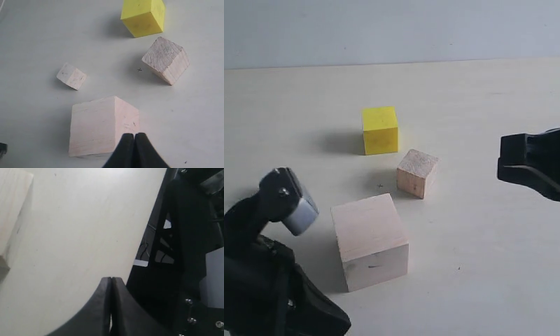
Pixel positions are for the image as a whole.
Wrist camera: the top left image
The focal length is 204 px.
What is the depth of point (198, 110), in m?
0.309
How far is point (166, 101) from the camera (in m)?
0.337
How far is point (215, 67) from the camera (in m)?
0.318
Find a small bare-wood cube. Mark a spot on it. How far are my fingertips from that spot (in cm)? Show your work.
Where the fingertips would meet: pixel (134, 148), depth ≈ 12.0 cm
Small bare-wood cube: pixel (71, 75), depth ≈ 41.7 cm
Forward = object depth - fingertip depth = 41.7 - 12.0 = 29.7 cm
Right of the fingertips ≈ -12.4 cm
Down from the fingertips ≈ -6.6 cm
Distance = √(forward² + right² + down²) = √(29.7² + (-12.4)² + (-6.6)²) = 32.9 cm
